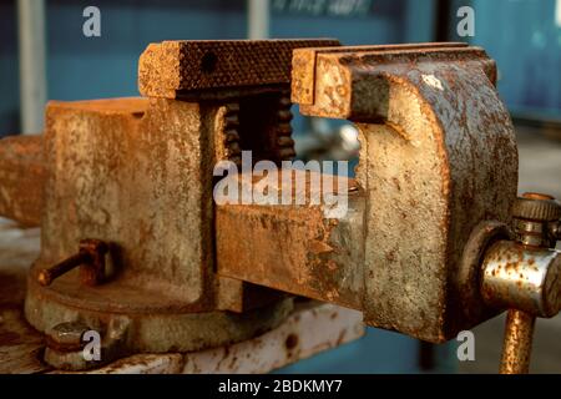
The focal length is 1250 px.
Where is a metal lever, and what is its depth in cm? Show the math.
Pixel: (81, 259)
Endpoints: (38, 281), (107, 249)
Apparent span = √((107 − 38)² + (281 − 249)²) = 76 px
Physical span ≈ 5.8 cm
Depth = focal length × physical span ÷ apparent span = 1250 × 5.8 ÷ 76 = 95.4 cm
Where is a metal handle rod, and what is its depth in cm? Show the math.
Pixel: (517, 343)
Endpoints: (514, 373), (521, 311)
Apparent span = √((521 − 514)² + (373 − 311)²) = 62 px
Physical span ≈ 3.9 cm
Depth = focal length × physical span ÷ apparent span = 1250 × 3.9 ÷ 62 = 78.6 cm
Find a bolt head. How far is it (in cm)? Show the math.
Pixel: (67, 333)
Endpoints: (47, 337), (90, 328)
Apparent span = √((90 − 47)² + (337 − 328)²) = 44 px
Physical span ≈ 3.1 cm
Depth = focal length × physical span ÷ apparent span = 1250 × 3.1 ÷ 44 = 88.1 cm
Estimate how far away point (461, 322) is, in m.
0.791
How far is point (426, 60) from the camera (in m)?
0.810
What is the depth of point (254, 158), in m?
0.945
